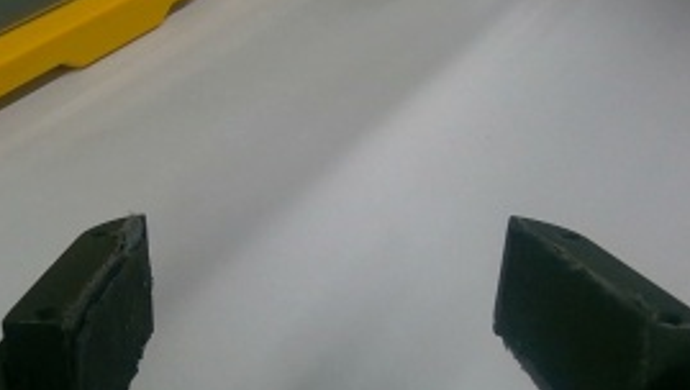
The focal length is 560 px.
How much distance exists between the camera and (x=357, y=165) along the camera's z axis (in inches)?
9.60

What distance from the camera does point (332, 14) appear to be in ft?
1.001

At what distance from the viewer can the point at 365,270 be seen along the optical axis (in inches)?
8.39

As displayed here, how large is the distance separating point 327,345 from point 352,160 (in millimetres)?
85

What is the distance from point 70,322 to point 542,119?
254 mm

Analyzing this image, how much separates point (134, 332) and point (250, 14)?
0.789 ft

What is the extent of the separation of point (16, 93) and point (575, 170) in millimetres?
253

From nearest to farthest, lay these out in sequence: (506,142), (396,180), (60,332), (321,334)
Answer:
(60,332) < (321,334) < (396,180) < (506,142)

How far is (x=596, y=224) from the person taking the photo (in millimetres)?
245

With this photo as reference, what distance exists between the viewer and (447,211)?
0.775 ft

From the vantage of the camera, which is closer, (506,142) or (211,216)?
(211,216)

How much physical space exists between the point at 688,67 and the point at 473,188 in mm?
159

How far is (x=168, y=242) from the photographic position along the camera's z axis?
20.6 cm

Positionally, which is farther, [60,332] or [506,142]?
[506,142]

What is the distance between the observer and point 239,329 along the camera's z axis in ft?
0.625

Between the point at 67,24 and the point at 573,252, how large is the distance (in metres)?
0.227

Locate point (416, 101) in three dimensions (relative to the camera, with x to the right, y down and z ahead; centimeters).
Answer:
(3.3, -4.4, 27.3)

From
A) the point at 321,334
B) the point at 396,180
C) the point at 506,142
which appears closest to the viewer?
the point at 321,334

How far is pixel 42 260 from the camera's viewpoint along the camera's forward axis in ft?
0.632

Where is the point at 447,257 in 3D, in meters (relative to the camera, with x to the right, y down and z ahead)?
(0.039, 0.025, 0.222)

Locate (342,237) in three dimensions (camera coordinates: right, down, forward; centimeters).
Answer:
(-0.2, 1.7, 22.0)

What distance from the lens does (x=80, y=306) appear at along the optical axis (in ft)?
0.221

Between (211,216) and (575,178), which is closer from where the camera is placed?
(211,216)
